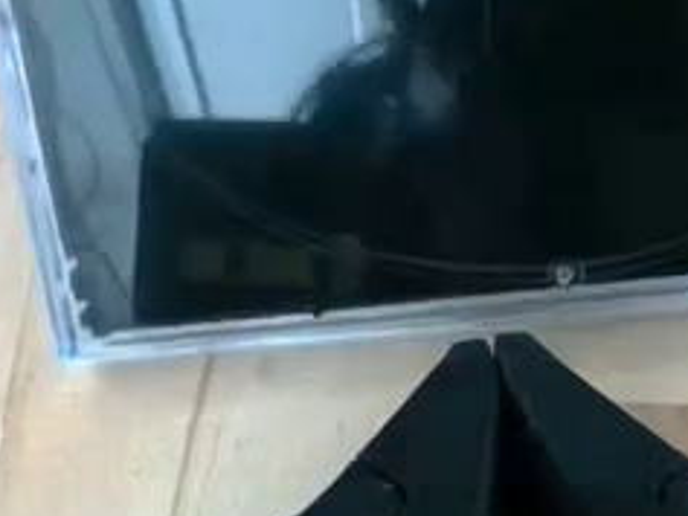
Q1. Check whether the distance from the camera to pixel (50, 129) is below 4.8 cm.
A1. no

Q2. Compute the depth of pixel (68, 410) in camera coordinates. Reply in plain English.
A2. Judging by eye, pixel (68, 410) is 11.0 cm from the camera.

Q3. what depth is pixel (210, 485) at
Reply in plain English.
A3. Pixel (210, 485) appears at a camera distance of 10.3 cm.

